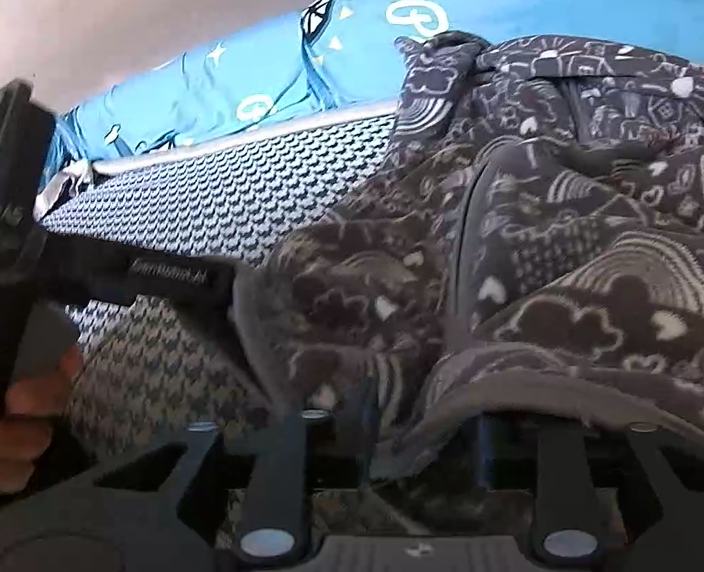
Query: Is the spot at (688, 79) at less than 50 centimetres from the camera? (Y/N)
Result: Y
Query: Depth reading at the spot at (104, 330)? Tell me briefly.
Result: Somewhere near 41.9 centimetres.
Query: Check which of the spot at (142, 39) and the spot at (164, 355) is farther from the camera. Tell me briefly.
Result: It's the spot at (142, 39).
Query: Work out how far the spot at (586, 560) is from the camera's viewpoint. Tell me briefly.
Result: 5.0 centimetres, roughly.
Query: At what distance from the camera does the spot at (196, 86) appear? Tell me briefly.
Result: 80.3 centimetres from the camera.
